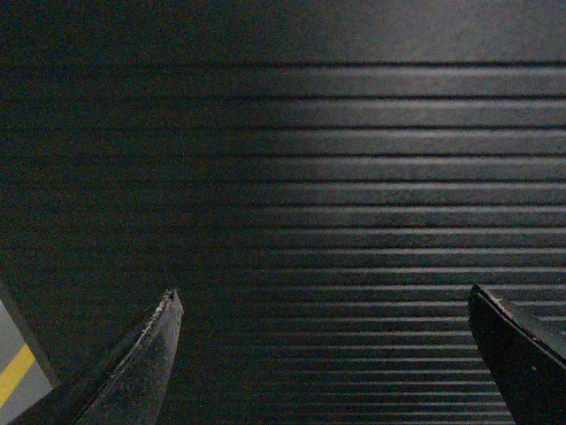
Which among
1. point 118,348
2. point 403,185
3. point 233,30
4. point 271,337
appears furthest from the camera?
point 271,337

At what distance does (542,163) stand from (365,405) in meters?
0.331

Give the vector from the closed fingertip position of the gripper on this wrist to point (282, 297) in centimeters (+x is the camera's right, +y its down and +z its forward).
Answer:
(-1.7, 5.3, 24.5)

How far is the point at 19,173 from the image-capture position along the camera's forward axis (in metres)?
0.279

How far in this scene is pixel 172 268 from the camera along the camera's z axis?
0.325m

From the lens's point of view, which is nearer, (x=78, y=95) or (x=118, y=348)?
(x=118, y=348)

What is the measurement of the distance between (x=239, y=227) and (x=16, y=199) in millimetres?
183

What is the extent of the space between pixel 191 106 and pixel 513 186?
0.853 feet

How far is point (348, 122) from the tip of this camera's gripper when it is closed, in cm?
19.2

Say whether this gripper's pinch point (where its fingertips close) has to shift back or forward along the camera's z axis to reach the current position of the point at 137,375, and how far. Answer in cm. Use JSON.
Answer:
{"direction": "back", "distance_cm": 2.9}

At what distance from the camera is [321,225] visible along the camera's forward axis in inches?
12.12

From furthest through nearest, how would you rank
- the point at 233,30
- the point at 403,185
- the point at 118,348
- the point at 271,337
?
the point at 271,337 > the point at 403,185 > the point at 233,30 > the point at 118,348

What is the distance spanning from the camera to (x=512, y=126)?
265mm

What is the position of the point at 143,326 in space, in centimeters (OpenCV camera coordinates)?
(-3.5, 2.5, 8.4)

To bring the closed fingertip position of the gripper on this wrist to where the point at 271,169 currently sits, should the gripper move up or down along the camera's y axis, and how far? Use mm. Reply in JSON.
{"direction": "up", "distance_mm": 62}

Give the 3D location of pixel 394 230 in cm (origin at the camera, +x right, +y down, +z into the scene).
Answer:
(9.0, 0.9, 31.1)

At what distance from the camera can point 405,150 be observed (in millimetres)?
275

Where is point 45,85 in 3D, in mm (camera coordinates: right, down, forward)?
(-171, -94, 247)

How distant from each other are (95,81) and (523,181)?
1.091 ft

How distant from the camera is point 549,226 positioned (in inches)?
12.12

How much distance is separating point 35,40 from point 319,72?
0.618ft

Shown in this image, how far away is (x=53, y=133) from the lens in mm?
264

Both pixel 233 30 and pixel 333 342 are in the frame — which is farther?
pixel 333 342

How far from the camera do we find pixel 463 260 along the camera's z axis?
32.7 cm

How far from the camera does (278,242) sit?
12.38 inches

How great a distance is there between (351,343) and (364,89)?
25.8cm
